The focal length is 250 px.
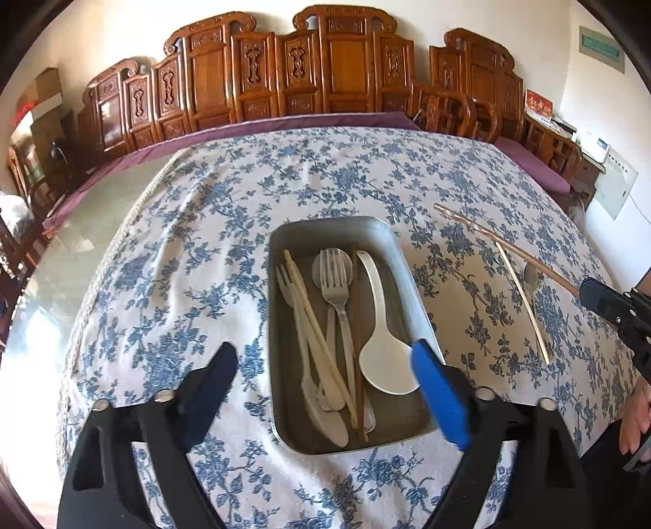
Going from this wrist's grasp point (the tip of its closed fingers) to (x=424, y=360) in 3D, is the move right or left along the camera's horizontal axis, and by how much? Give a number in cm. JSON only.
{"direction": "right", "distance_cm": 4.1}

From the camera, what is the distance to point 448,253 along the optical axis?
29.5 cm

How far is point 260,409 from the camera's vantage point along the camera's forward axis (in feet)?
0.601

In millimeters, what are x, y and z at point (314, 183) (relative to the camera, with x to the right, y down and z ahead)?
(-17, -155, 394)

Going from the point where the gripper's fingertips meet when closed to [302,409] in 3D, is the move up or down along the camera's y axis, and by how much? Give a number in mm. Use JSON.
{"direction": "down", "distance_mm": 74}

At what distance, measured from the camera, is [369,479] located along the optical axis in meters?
0.146

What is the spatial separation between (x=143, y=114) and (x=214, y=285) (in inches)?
56.72

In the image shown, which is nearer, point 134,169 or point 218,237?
point 218,237

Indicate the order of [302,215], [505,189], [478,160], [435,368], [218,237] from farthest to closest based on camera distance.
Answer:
[478,160] → [505,189] → [302,215] → [218,237] → [435,368]

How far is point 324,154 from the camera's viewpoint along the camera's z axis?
46.8 centimetres

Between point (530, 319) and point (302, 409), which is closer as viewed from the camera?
point (302, 409)

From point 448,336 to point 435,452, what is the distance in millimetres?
115

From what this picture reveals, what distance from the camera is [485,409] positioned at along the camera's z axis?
0.058 meters

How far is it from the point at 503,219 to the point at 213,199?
0.503m

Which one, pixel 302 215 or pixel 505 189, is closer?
pixel 302 215

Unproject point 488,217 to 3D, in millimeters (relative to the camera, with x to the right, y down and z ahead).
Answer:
(274, -99, 347)

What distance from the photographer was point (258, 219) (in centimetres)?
33.8

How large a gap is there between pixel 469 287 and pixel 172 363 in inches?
13.24

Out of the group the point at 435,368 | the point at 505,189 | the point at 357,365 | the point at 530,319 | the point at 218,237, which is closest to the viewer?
the point at 435,368

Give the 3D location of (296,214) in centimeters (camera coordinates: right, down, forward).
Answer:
(-4.1, -8.8, 34.4)

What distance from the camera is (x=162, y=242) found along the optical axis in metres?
0.314

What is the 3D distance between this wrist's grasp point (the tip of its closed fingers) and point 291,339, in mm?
99

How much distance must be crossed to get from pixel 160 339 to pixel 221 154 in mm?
454

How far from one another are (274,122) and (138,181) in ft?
2.399

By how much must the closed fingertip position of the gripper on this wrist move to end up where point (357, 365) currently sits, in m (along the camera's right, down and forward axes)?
(0.028, 0.041, 0.073)

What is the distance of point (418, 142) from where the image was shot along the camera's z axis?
0.537 metres

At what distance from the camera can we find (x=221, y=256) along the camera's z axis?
0.963ft
